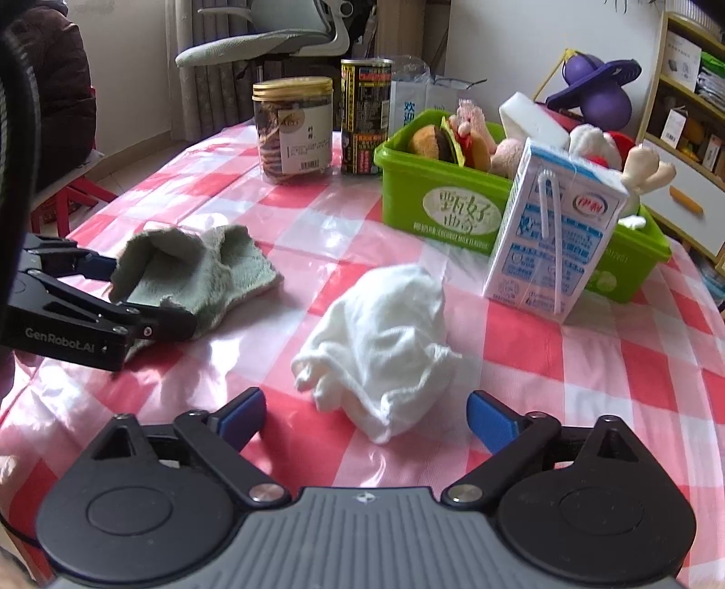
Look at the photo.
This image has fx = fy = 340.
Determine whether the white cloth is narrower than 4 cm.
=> no
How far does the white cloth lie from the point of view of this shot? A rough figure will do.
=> 14 cm
